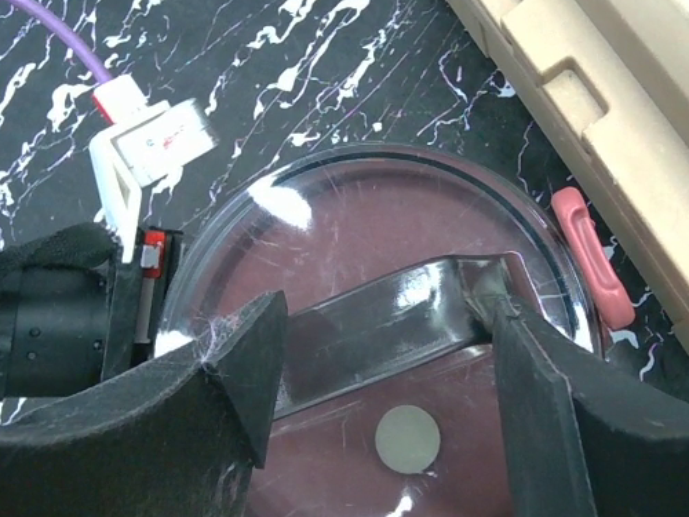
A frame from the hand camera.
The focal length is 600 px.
Prompt: Estimate how far pixel (x=295, y=488) lies from pixel (x=302, y=37) in the physical scene.
Response: 13.4 inches

Prompt: Is pixel (x=517, y=163) less than 7 inches away from where the picture was taken? Return a boolean.
Response: false

Prompt: How far off is pixel (x=302, y=37) from whoever took this picture?
Response: 17.2 inches

Prompt: How far off is pixel (x=228, y=46) from whoever took this picture?
Response: 17.9 inches

Prompt: closer to camera: pixel (x=354, y=297) or pixel (x=295, y=488)?
Response: pixel (x=354, y=297)

Prompt: What's the distance from my viewpoint to pixel (x=110, y=445)?
Response: 2.6 inches

